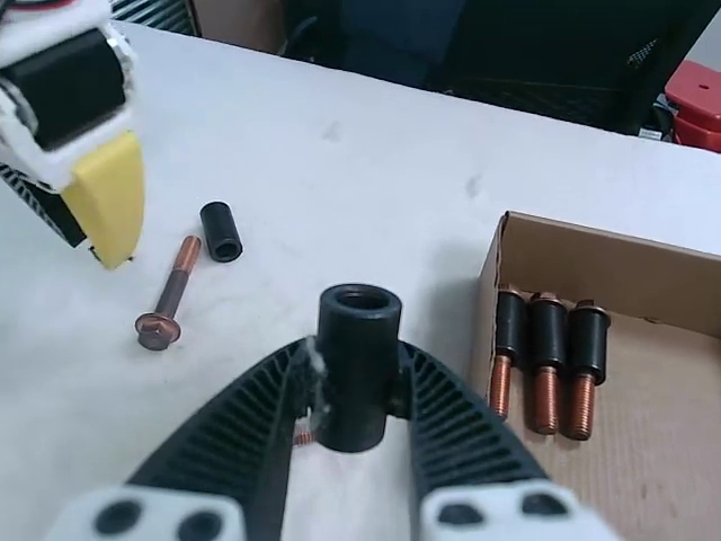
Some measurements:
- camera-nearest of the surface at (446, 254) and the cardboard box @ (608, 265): The cardboard box @ (608, 265).
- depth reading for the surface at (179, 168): 33.4 cm.
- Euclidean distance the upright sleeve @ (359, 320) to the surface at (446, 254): 19.5 cm.
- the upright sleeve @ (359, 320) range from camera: 11.8 cm.
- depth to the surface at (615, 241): 24.9 cm.
